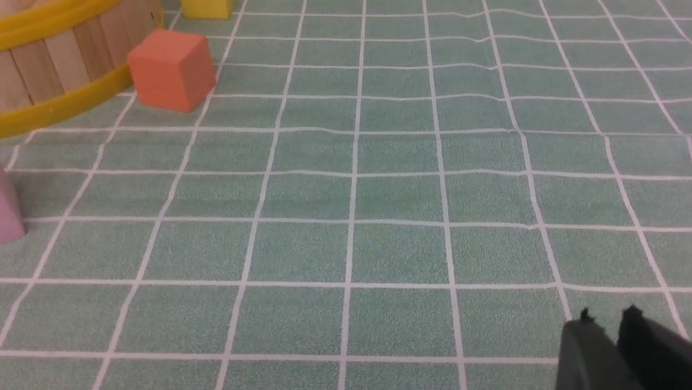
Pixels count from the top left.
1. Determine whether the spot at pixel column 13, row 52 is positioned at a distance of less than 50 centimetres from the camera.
yep
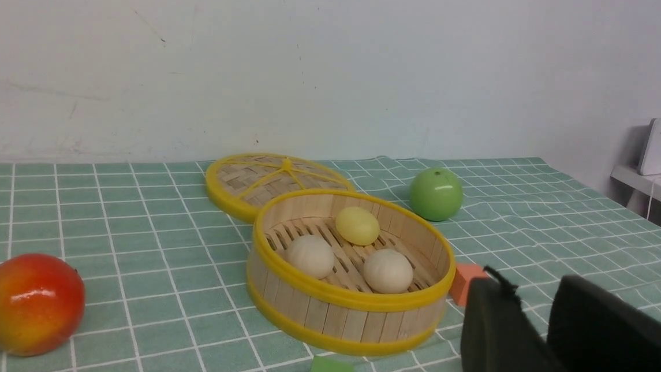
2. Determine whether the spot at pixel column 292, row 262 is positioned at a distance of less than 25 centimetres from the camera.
nope
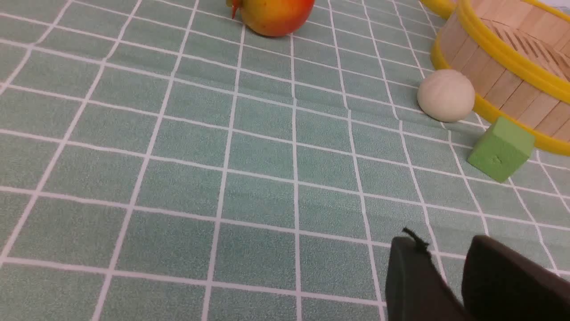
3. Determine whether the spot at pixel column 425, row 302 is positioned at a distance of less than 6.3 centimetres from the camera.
nope
